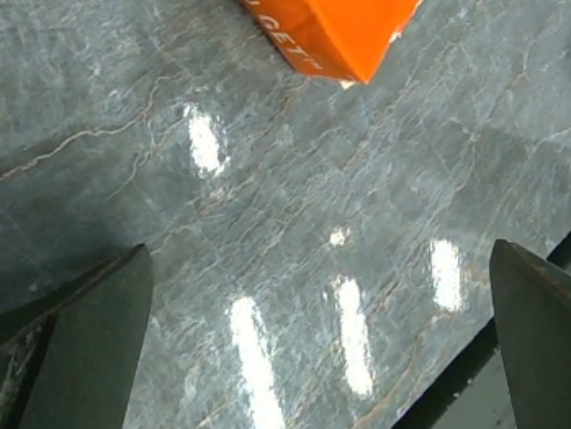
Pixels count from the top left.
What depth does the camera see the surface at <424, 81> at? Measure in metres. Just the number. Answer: 0.23
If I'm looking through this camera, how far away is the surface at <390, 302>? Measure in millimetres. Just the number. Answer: 243
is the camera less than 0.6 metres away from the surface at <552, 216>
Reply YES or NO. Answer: YES.
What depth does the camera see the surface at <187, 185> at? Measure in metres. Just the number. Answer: 0.16
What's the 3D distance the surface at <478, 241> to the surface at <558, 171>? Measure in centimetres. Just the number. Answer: 9
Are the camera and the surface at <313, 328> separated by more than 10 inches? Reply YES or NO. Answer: NO.
